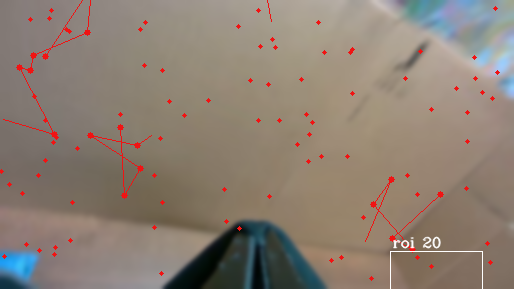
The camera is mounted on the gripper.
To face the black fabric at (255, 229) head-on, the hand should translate 0.000 m right and 0.010 m up.
